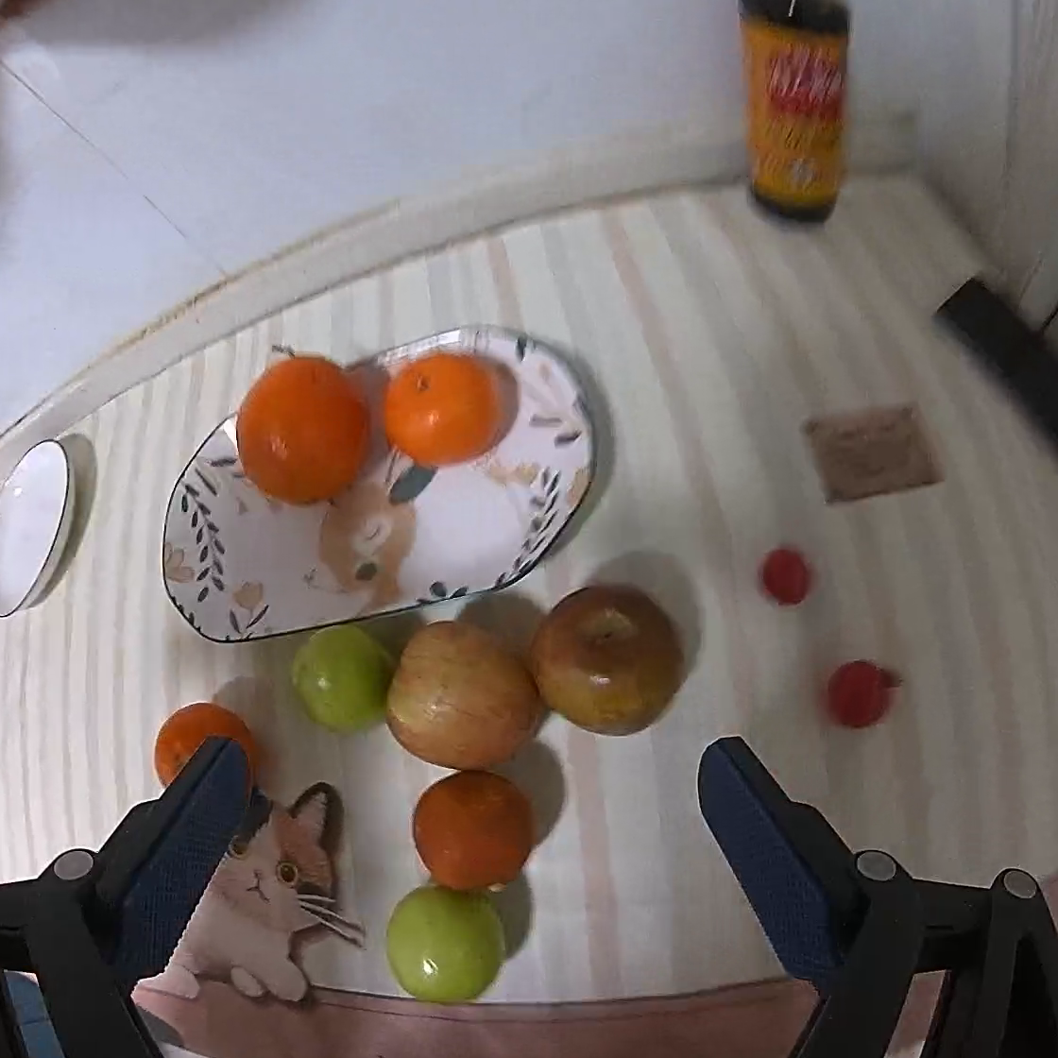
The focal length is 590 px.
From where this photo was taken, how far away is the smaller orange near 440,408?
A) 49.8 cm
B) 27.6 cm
B
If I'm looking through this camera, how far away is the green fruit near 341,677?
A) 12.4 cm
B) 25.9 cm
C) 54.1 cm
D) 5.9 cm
B
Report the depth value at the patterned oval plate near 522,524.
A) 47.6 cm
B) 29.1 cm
B
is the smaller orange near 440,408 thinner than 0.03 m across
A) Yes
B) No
B
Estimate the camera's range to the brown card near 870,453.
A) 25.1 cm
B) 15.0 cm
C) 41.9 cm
A
